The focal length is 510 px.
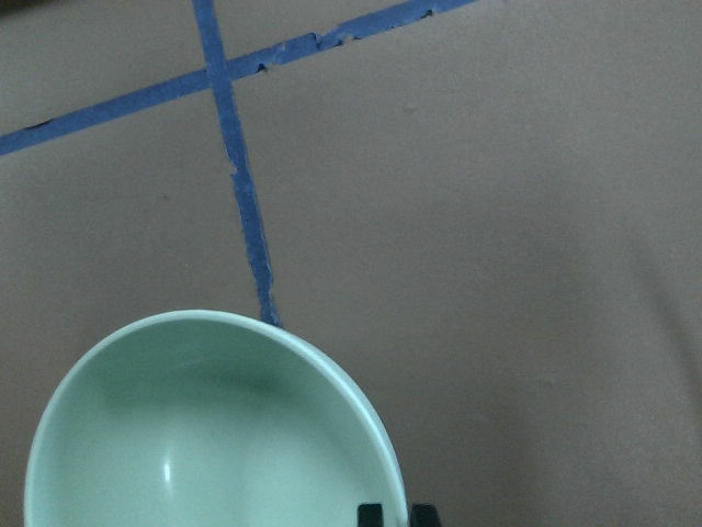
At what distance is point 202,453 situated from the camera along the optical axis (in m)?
0.209

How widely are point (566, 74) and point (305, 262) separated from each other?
0.134 meters

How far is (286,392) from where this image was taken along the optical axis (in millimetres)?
200

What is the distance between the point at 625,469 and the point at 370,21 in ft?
0.696

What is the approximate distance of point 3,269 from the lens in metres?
0.248

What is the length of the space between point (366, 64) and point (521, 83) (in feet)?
0.217

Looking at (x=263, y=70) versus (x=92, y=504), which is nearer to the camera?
(x=92, y=504)

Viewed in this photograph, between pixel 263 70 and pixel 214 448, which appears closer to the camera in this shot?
pixel 214 448

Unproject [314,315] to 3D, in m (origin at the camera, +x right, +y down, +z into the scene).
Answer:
(-0.017, 0.023, 0.221)

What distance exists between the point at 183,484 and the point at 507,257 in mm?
163

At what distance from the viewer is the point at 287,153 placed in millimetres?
226

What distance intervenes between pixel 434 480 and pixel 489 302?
76mm

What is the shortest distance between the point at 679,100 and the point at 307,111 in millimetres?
152

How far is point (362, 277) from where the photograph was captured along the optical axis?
0.715ft

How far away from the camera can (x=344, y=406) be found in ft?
0.604

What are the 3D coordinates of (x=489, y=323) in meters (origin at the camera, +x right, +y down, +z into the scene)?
(0.056, 0.025, 0.208)

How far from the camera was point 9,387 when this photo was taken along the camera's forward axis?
244 mm

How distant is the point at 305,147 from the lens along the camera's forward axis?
225 millimetres

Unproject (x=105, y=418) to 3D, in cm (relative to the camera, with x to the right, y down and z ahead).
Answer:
(-9.6, 6.1, 19.7)

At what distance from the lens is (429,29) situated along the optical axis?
218 millimetres
